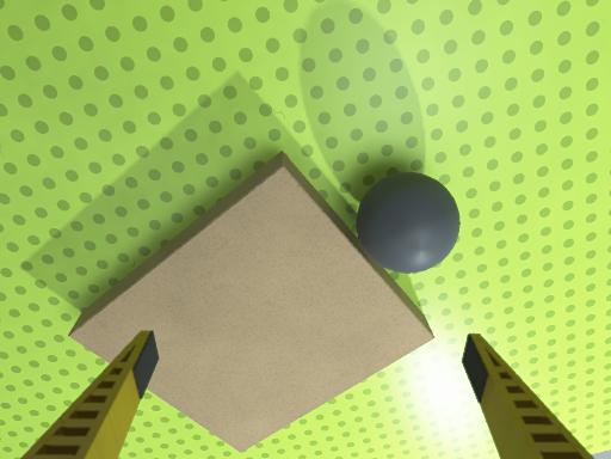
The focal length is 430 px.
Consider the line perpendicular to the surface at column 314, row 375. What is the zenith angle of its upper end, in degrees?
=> 0
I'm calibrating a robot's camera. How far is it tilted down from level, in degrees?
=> 61
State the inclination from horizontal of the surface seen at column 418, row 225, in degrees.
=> 25
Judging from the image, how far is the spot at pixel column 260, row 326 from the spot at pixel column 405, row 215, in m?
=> 0.12
